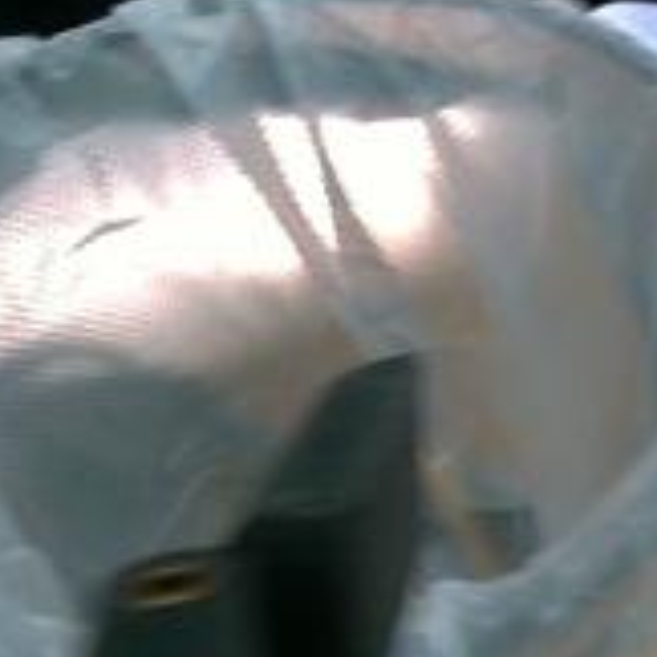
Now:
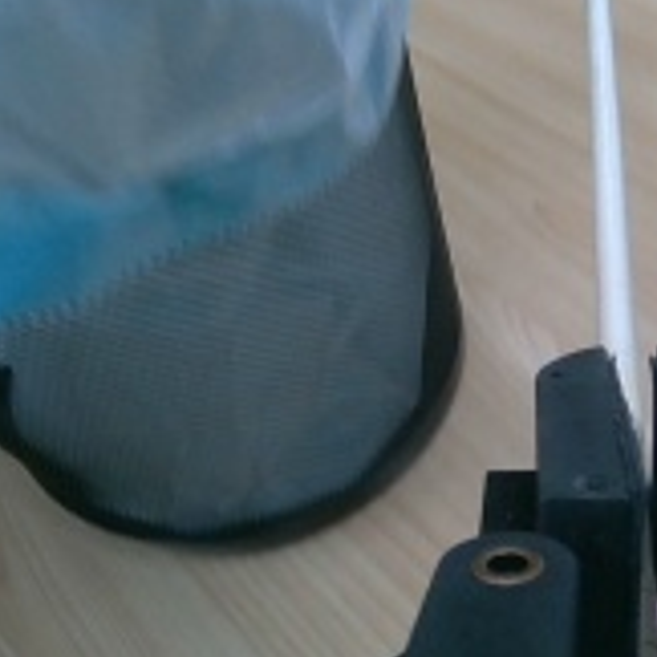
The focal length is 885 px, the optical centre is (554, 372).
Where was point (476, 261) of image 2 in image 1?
hidden
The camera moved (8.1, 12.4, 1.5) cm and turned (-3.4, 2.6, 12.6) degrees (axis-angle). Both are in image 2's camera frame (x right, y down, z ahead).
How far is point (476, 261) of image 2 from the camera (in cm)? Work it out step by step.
Same point in image 1: hidden, so can't triangulate
Depth ≈ 43.3 cm
